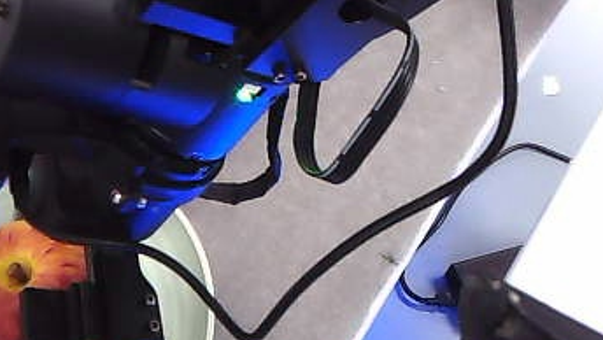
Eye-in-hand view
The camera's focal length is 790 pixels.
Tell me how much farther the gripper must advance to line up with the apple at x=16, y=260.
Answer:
0.226 m
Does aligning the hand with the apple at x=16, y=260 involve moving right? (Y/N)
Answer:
N
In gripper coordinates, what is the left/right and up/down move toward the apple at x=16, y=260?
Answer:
0.097 m to the left, 0.118 m down
